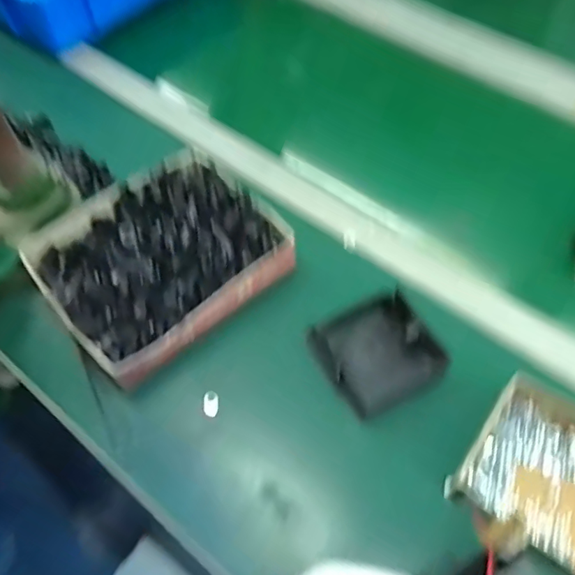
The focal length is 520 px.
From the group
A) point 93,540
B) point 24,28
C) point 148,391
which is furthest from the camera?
point 93,540

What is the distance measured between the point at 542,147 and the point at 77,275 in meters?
0.576

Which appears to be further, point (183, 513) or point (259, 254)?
point (259, 254)

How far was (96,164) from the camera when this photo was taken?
0.563m

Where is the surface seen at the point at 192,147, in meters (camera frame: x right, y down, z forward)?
(-0.096, -0.142, 0.527)

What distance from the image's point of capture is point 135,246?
0.500 meters

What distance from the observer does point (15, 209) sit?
19.09 inches

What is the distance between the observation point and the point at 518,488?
0.396m

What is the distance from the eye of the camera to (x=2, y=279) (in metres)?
0.476

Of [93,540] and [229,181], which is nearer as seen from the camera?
[229,181]

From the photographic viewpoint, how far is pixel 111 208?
1.652ft

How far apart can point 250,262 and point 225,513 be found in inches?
8.02

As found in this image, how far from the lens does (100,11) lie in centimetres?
66.9

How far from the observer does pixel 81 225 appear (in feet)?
1.613

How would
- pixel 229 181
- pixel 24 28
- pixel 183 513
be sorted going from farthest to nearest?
pixel 24 28 > pixel 229 181 > pixel 183 513

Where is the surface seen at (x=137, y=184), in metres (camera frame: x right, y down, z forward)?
(-0.146, -0.100, 0.504)

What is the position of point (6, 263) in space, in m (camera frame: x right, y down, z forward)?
(-0.261, -0.022, 0.481)

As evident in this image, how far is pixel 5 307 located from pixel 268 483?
0.964 feet

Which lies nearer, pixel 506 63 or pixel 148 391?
pixel 148 391

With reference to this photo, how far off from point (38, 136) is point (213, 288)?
30.4 cm

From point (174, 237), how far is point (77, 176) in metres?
0.144

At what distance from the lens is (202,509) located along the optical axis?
1.283ft

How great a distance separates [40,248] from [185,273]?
0.138m
